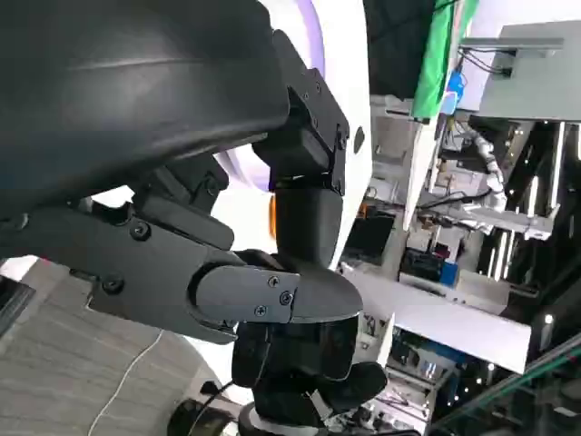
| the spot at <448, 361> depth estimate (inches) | 175.9 |
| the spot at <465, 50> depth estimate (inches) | 58.1 |
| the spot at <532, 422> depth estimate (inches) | 156.3 |
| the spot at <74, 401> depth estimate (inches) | 45.1 |
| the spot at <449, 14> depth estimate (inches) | 32.2 |
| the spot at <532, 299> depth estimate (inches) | 177.0 |
